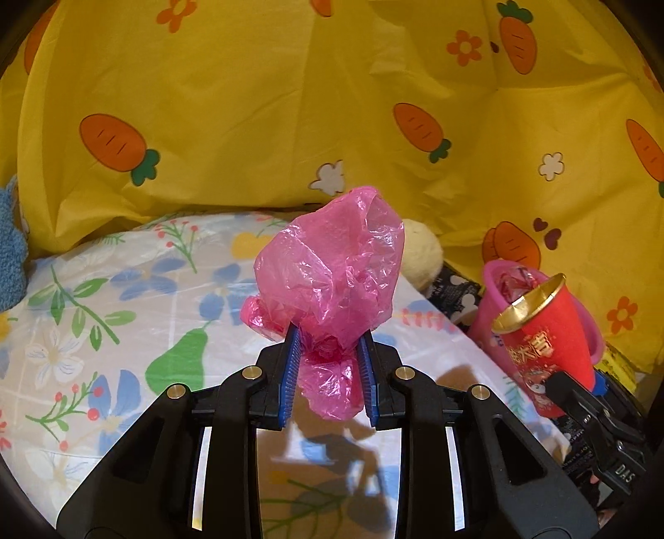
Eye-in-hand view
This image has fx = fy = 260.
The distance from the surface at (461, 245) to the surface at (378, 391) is 585 mm.
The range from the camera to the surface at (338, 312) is 98 mm.
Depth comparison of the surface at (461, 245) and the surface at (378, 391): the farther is the surface at (461, 245).
